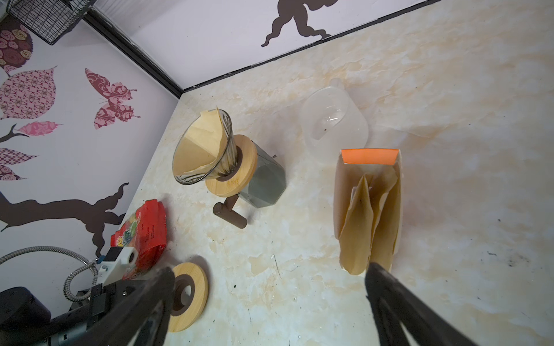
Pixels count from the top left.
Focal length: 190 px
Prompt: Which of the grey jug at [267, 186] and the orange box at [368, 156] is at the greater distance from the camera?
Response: The grey jug

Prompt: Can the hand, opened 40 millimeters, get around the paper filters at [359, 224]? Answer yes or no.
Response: Yes

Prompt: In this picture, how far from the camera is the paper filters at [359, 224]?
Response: 19.7 centimeters

